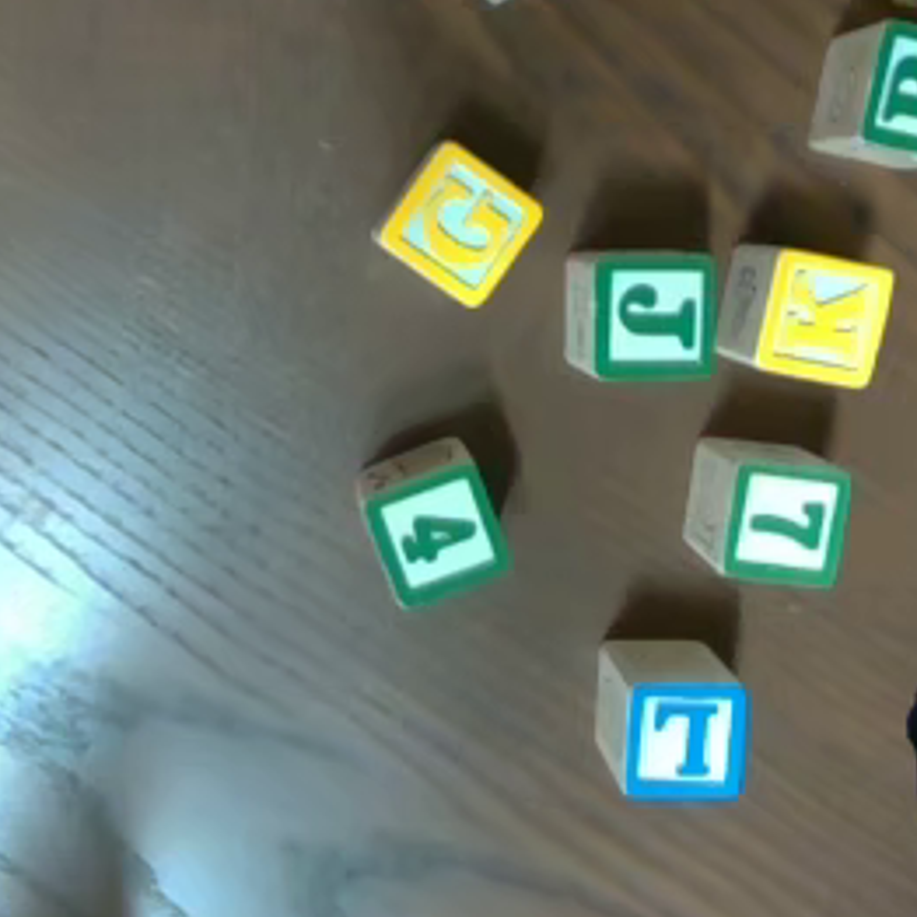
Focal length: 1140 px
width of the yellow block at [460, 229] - 0.031 m
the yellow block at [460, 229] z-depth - 0.272 m
